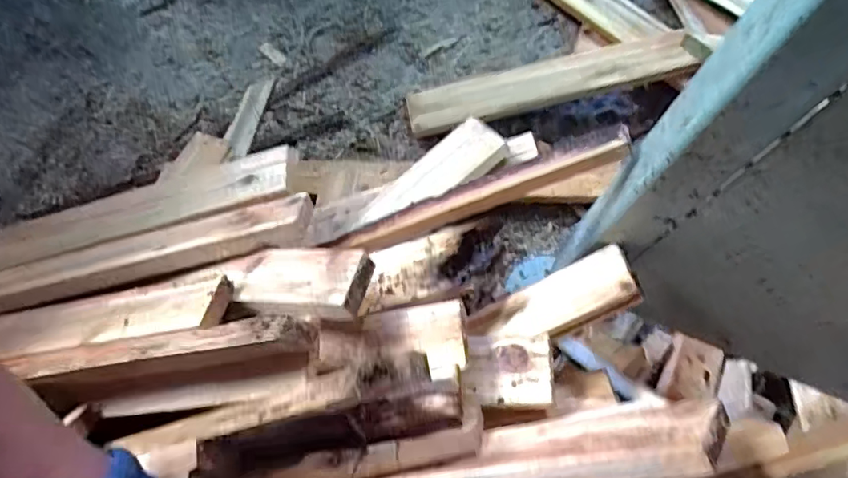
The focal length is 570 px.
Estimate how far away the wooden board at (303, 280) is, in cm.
42.6
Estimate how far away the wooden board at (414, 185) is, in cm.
56.2
